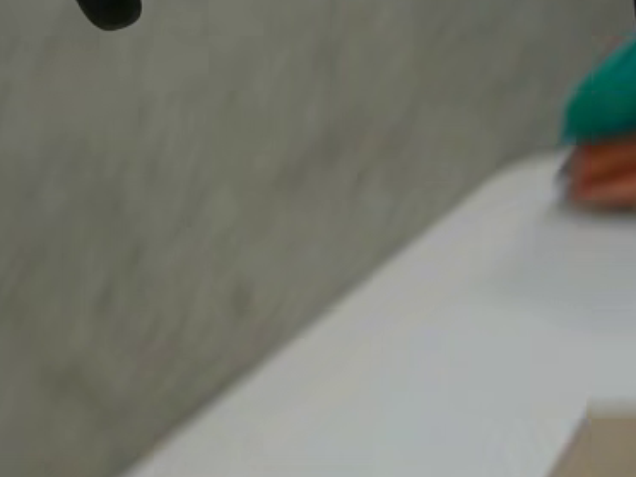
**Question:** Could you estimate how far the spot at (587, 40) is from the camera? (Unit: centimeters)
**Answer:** 106.9 centimeters.

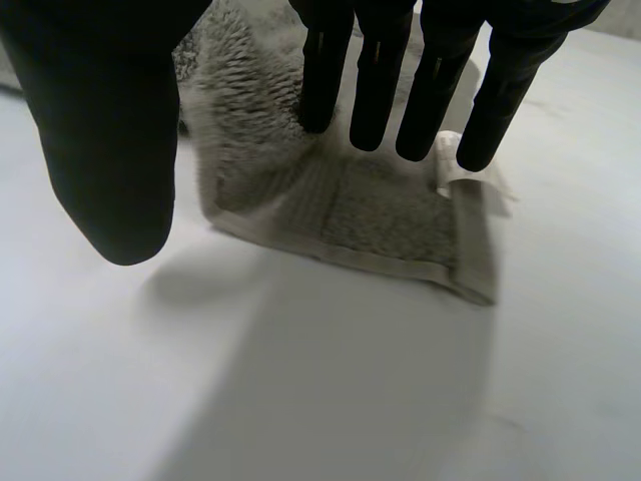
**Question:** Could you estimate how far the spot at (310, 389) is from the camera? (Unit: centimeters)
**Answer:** 11.4 centimeters.

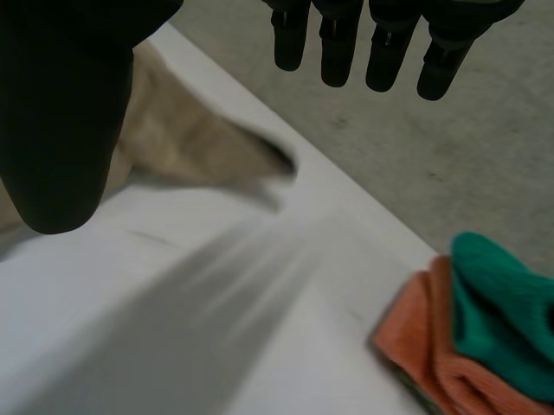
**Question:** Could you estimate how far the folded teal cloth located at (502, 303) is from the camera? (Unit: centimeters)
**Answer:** 25.7 centimeters.

